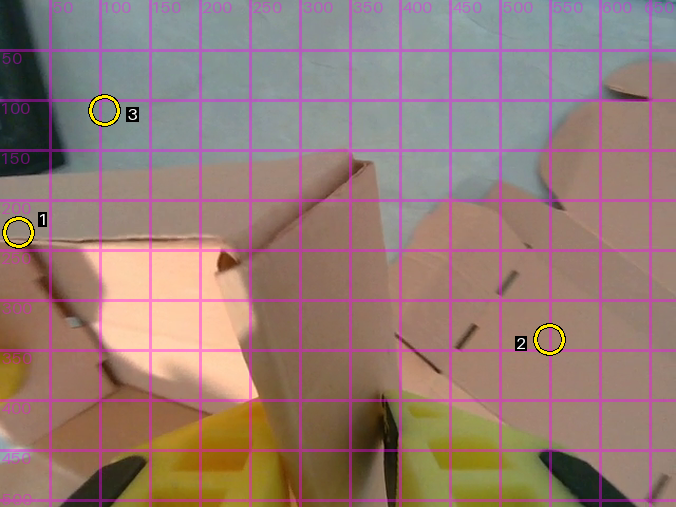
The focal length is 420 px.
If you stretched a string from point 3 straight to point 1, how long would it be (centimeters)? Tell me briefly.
My estimate is 29.3 cm.
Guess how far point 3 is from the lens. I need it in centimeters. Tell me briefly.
Close to 32.0 cm.
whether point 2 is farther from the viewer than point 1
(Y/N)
Y
